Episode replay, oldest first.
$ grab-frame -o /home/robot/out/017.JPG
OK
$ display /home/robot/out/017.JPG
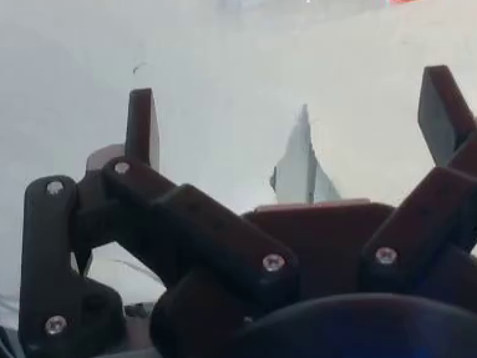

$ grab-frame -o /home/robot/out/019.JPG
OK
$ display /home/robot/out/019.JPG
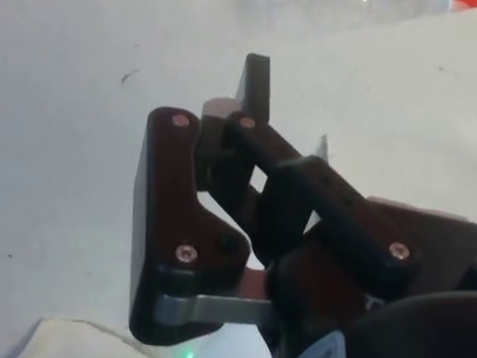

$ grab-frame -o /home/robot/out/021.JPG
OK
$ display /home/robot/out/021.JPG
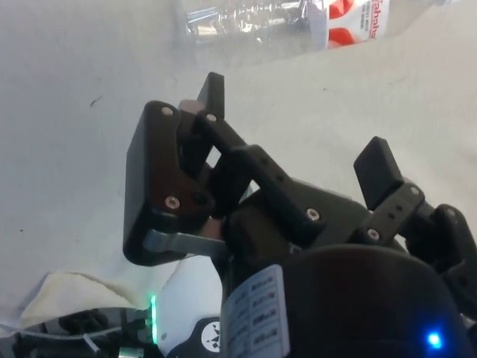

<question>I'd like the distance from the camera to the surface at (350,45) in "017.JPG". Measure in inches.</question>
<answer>25.4</answer>
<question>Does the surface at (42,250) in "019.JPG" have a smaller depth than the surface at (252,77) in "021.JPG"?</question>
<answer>no</answer>
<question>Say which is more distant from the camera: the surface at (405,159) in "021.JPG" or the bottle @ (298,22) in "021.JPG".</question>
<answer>surface at (405,159) in "021.JPG"</answer>
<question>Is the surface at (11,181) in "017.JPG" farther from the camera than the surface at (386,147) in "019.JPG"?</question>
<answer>yes</answer>
